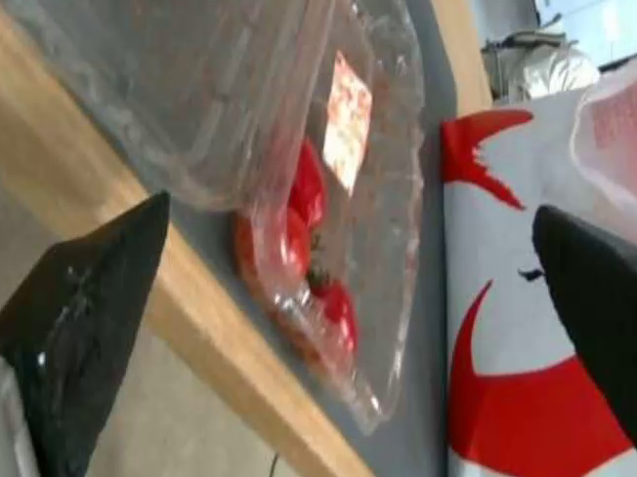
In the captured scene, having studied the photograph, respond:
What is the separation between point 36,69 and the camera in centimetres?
11.2

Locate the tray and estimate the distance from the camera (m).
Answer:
(353,162), 0.223 m

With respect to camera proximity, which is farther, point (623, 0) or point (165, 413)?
point (623, 0)

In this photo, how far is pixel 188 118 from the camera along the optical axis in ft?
0.506

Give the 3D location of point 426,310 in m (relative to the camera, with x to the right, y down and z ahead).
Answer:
(0.078, 0.039, 0.346)

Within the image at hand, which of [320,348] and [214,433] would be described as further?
[214,433]

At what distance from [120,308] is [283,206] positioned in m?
0.058

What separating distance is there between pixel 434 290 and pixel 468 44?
0.431 metres

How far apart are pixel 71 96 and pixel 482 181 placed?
1.119 feet

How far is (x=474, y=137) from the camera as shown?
42.9 centimetres

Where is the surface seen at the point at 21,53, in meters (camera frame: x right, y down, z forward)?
(-0.070, -0.033, 0.109)

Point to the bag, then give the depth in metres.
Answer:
[529,396], 0.306 metres

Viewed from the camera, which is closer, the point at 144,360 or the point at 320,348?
the point at 320,348

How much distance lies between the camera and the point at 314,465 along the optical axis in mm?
209

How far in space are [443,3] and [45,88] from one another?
535mm

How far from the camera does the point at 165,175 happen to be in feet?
0.467

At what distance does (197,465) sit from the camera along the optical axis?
1050 millimetres

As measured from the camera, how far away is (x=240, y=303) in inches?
6.46

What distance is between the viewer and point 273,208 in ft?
0.470
